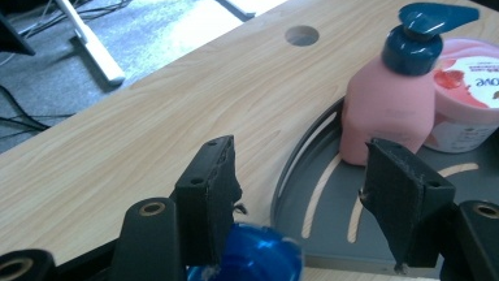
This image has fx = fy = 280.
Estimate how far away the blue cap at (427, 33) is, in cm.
18.7
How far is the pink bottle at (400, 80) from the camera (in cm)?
20.6
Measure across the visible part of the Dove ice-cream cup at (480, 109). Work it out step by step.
Real size ≈ 10.1 cm
Opposite edges: (476, 147), (487, 44)
Apparent size = √((487 - 476)² + (147 - 44)²) = 104 px
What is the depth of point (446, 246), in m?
0.074
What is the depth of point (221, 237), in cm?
7.9
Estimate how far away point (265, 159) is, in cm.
29.7
